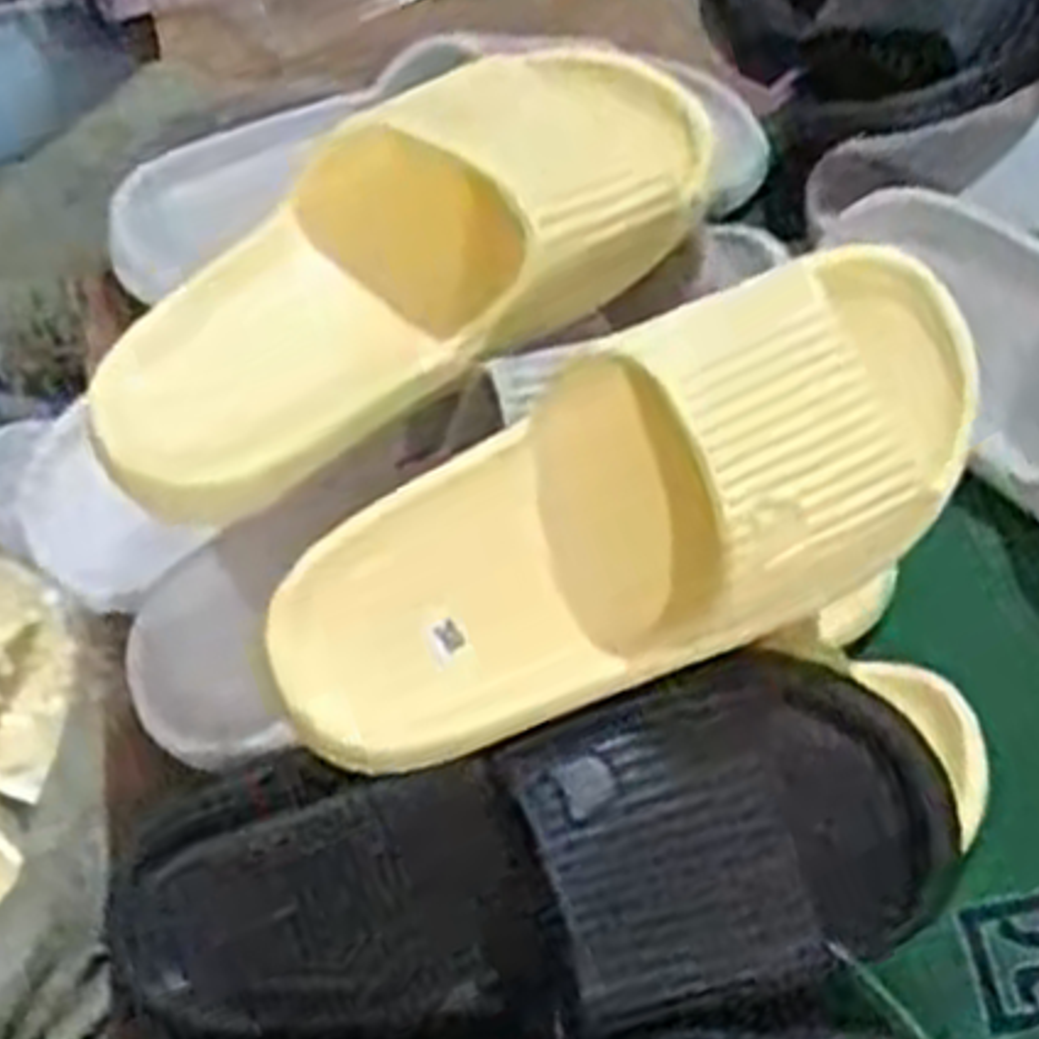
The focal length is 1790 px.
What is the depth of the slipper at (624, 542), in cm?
56.9
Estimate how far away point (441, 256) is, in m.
0.59
